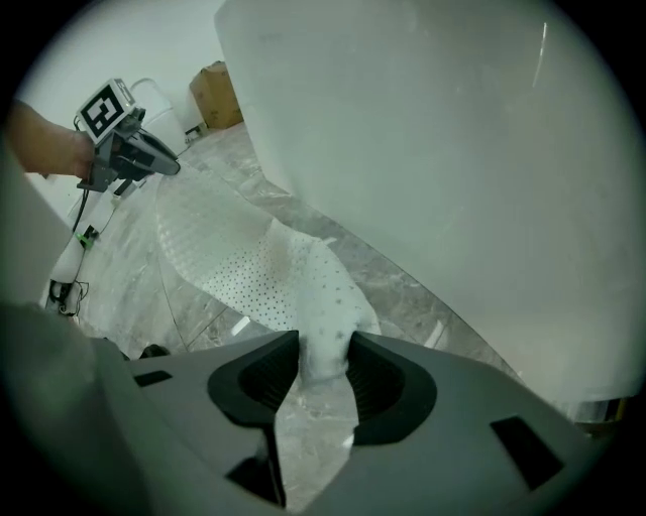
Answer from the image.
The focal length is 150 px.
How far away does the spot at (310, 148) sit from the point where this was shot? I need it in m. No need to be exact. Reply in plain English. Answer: From the viewpoint of this photo, the spot at (310, 148) is 0.29m away.
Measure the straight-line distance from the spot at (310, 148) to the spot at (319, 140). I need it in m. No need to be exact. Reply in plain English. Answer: The actual distance between the spot at (310, 148) and the spot at (319, 140) is close to 0.04m.
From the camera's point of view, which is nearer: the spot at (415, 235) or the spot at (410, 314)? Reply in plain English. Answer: Looking at the spot at (415, 235) and the spot at (410, 314), what sits nearer the lens is the spot at (415, 235).
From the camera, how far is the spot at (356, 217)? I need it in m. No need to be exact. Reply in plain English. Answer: The camera sees the spot at (356, 217) at a depth of 0.34m.
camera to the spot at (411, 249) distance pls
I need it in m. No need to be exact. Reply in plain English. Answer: The spot at (411, 249) appears at a camera distance of 0.28m.
